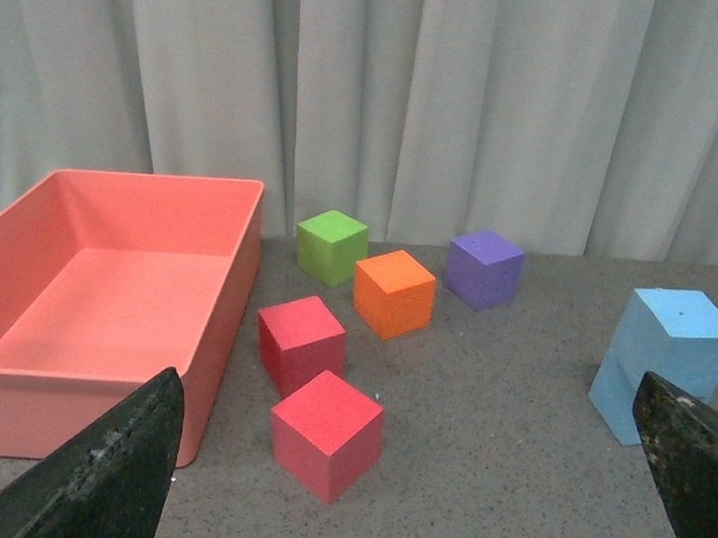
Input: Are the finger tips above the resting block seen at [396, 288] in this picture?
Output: No.
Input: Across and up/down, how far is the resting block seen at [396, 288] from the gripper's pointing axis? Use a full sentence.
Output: The alignment correction needed for the resting block seen at [396, 288] in gripper coordinates is 0.031 m right and 0.194 m down.
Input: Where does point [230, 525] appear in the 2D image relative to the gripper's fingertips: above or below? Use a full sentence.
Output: In the 2D image, point [230, 525] is below the gripper's fingertips.
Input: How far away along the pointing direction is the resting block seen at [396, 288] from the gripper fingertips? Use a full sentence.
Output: Measured along the approach axis, the fingertips are short of the resting block seen at [396, 288] by 0.377 m.
